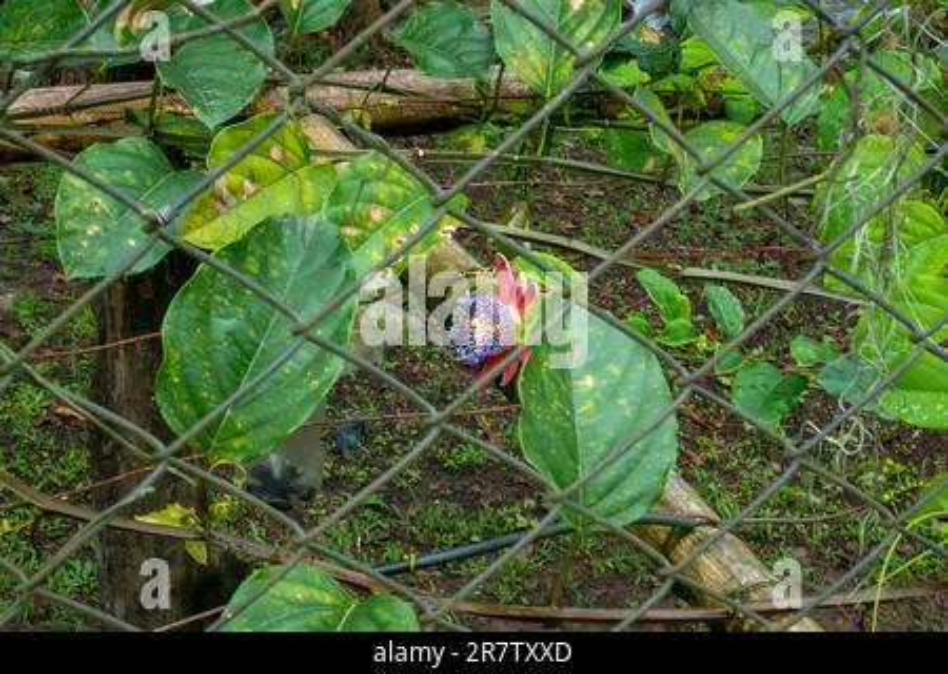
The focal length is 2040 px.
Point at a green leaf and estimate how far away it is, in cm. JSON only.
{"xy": [255, 338], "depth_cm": 139.2}
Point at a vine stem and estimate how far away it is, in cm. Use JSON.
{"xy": [679, 272], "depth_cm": 198.5}
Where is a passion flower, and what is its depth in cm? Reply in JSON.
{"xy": [494, 321], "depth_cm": 164.0}
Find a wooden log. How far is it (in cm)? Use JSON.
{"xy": [675, 500], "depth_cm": 173.3}
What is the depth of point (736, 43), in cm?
157.6
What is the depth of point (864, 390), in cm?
166.6
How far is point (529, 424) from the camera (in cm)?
143.7
